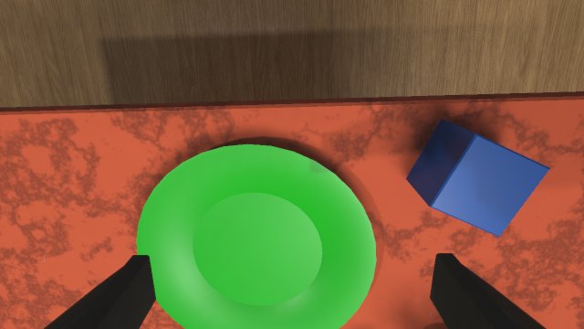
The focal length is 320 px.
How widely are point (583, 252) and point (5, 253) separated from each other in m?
0.442

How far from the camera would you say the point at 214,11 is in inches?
36.35

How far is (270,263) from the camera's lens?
0.797 ft

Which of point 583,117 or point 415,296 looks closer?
point 583,117

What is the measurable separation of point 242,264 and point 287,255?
3.6 centimetres

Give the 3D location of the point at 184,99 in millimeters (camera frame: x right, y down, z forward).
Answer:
(-337, -205, 1005)

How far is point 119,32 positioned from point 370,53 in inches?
29.47

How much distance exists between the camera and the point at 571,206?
0.223 m

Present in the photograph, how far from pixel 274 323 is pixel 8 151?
0.765ft

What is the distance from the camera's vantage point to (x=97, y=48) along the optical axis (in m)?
0.969

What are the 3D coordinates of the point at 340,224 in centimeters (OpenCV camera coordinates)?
(3.4, 4.2, 22.2)

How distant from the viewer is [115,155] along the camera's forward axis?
22.5cm

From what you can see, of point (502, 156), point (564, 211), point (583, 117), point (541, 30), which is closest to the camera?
point (502, 156)

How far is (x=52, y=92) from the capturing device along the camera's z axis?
1.016 meters

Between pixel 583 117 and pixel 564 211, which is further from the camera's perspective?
pixel 564 211

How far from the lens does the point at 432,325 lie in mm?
259

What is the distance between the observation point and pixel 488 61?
0.934m
